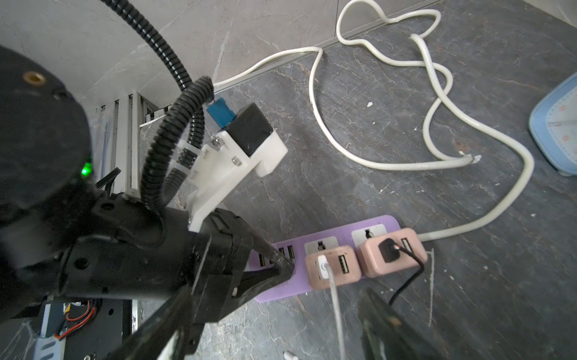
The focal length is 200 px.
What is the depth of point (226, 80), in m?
0.446
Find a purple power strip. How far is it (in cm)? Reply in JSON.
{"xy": [295, 286], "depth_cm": 19.5}
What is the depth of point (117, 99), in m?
0.408
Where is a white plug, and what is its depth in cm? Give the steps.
Location: (321, 260)
Edges: (321, 255), (325, 279)
Size in pixels = √((325 − 321)² + (279 − 255)²) = 24 px
Real size ≈ 1.7 cm
Distance from the camera = focal length × real size ÷ size in pixels = 200 × 1.7 ÷ 24 = 14.2 cm
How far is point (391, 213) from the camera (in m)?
0.237
